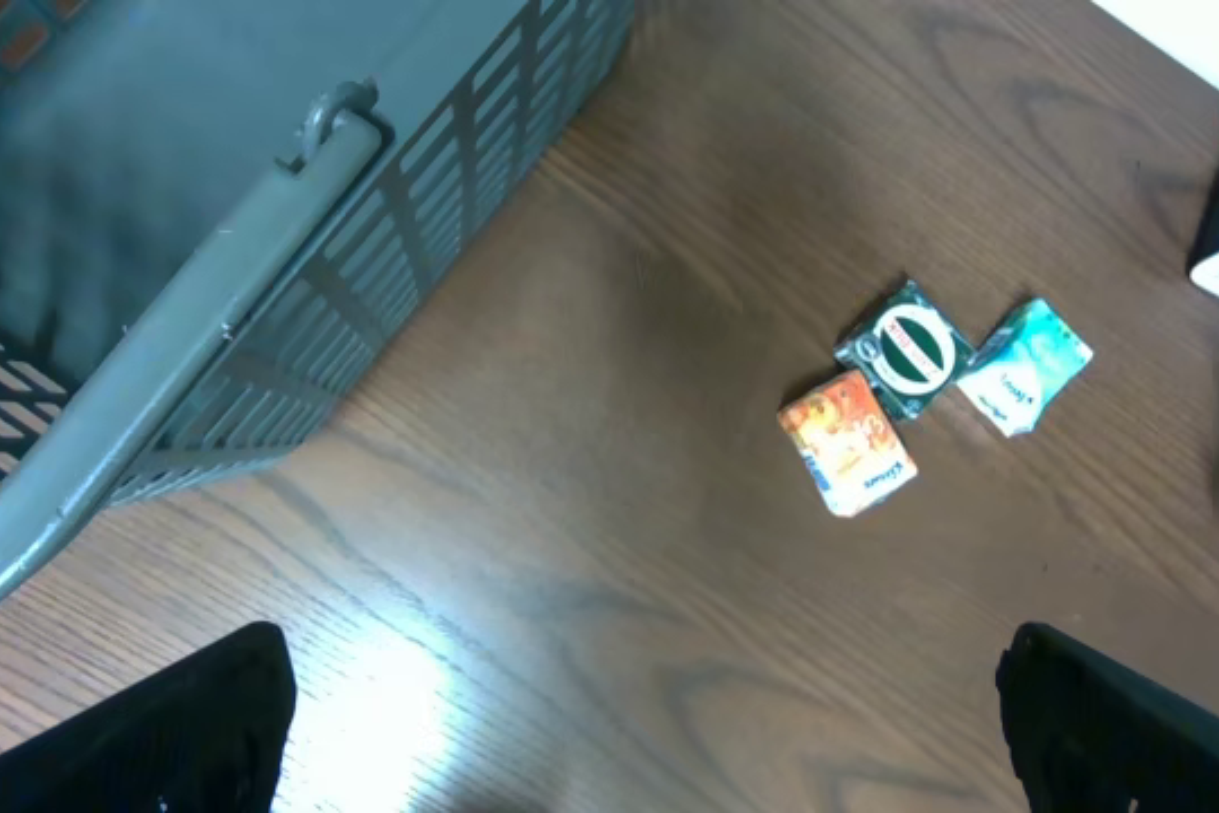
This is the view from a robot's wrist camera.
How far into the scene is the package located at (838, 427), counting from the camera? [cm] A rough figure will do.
approximately 43 cm
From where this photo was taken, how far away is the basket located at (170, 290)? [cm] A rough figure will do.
approximately 18 cm
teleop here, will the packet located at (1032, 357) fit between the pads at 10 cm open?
yes
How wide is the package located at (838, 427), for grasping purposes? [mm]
approximately 54 mm
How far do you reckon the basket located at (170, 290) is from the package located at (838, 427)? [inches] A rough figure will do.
approximately 14 in
